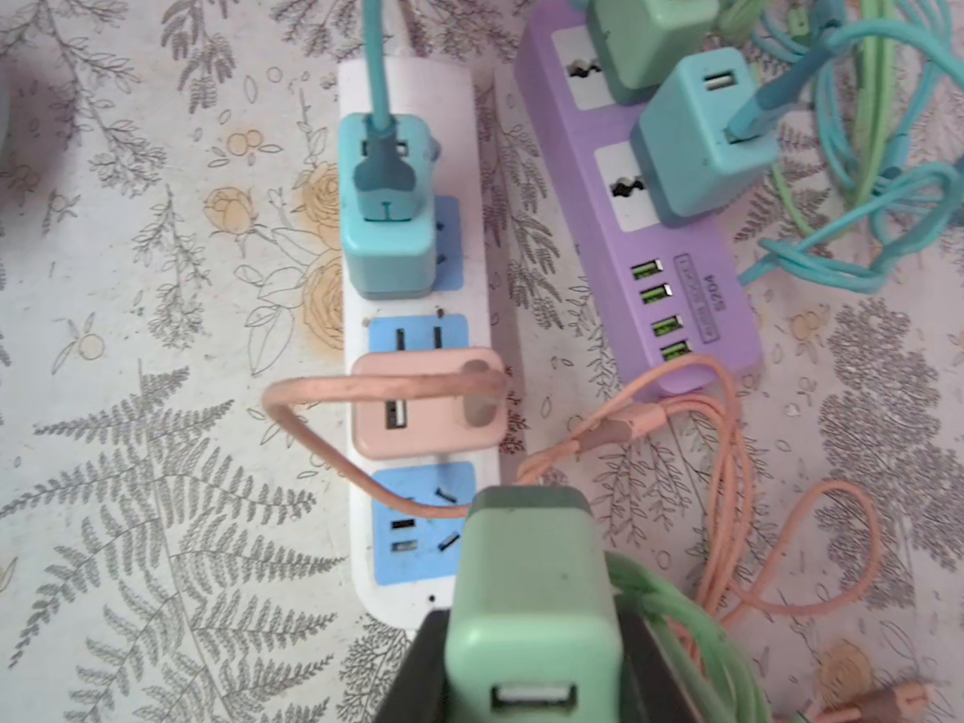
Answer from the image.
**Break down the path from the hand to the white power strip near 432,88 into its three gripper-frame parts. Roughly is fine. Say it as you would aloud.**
Left by thirty-six millimetres; up by seventy-one millimetres; forward by one hundred sixty-three millimetres.

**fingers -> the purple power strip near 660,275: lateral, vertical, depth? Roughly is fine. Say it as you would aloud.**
Right by fifty-one millimetres; up by ten millimetres; forward by one hundred thirty-seven millimetres.

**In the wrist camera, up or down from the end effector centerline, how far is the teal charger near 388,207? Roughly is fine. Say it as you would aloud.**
Up by fifty-one millimetres.

